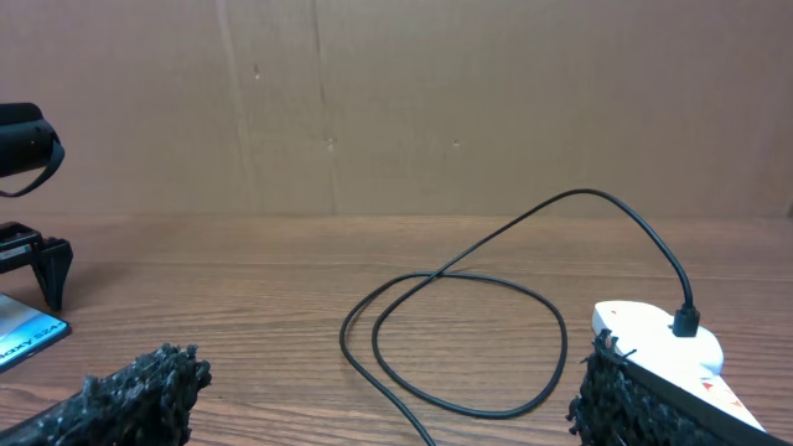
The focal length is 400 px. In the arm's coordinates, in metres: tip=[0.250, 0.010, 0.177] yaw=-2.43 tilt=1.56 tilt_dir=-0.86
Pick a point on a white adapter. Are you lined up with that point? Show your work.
White adapter: pixel (684, 359)
Where the gripper would land if it went straight down: below the image
Offset right in the image ≈ 0.191 m
Offset up in the image ≈ 0.135 m
Image right, in the arm's axes = (cos(yaw), sin(yaw)) = (cos(-2.43), sin(-2.43)) = (-0.757, -0.653)
Image up, in the arm's axes = (-sin(yaw), cos(yaw)) = (0.653, -0.757)
Move = offset right × image right + offset up × image up = 0.191 × (-0.757, -0.653) + 0.135 × (0.653, -0.757) = (-0.056, -0.227) m
Goal = tip + move = (0.250, 0.010) + (-0.056, -0.227) = (0.194, -0.217) m
Length of the move = √((-0.056)² + (-0.227)²) = 0.234 m
Lined up (within 0.02 m)? 0.234 ≥ 0.02, so no
